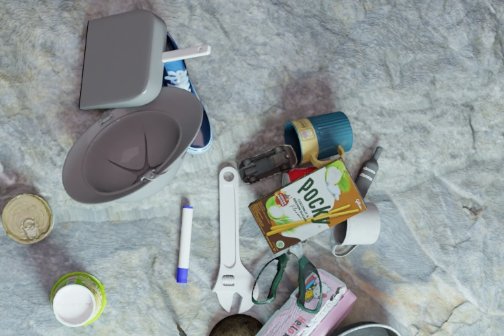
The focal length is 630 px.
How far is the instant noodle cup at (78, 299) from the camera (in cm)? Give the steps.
Opposite edges: (49, 299), (106, 299)
Actual size across the line of sight ~ 9.8 cm
Size in pixels = 106 - 49 = 57 px
Distance = focal length * actual size / size in pixels = 630 * 9.8 / 57 = 108.3 cm
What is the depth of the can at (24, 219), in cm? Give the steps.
Opposite edges: (1, 218), (54, 218)
Actual size across the line of sight ~ 9.2 cm
Size in pixels = 54 - 1 = 53 px
Distance = focal length * actual size / size in pixels = 630 * 9.2 / 53 = 109.4 cm
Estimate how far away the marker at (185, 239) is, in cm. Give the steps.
Opposite edges: (188, 205), (181, 283)
Actual size across the line of sight ~ 14.5 cm
Size in pixels = sqrt((188 - 181)**2 + (283 - 205)**2) = 78 px
Distance = focal length * actual size / size in pixels = 630 * 14.5 / 78 = 117.1 cm
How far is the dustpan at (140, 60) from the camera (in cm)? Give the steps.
Opposite edges: (84, 52), (210, 52)
Actual size across the line of sight ~ 21.2 cm
Size in pixels = 210 - 84 = 126 px
Distance = focal length * actual size / size in pixels = 630 * 21.2 / 126 = 106.0 cm
